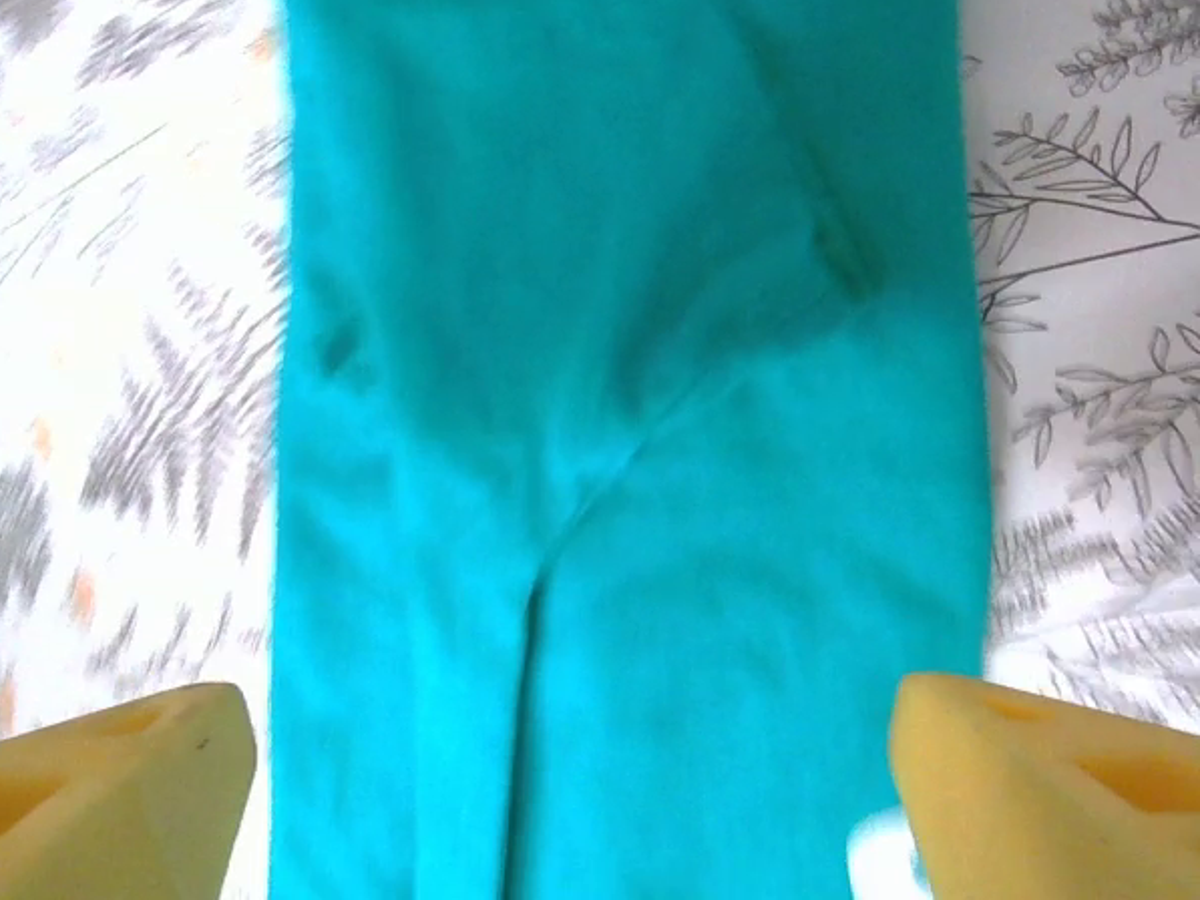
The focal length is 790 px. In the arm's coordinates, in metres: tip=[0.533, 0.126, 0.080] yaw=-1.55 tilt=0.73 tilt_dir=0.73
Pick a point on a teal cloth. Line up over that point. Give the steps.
Teal cloth: pixel (634, 483)
Where the gripper would land: (719, 639)
Offset right in the picture ≈ -0.014 m
Offset up in the picture ≈ 0.027 m
Picture right, in the arm's axes = (cos(yaw), sin(yaw)) = (cos(-1.55), sin(-1.55)) = (0.021, -1.000)
Picture up, in the arm's axes = (-sin(yaw), cos(yaw)) = (1.000, 0.021)
Move = offset right × picture right + offset up × picture up = -0.014 × (0.021, -1.000) + 0.027 × (1.000, 0.021) = (0.027, 0.015) m
Goal = tip + move = (0.533, 0.126) + (0.027, 0.015) = (0.560, 0.141) m
Length of the move = √(0.027² + 0.015²) = 0.031 m
Lined up before moving (within 0.02 m)? 0.031 ≥ 0.02, so no
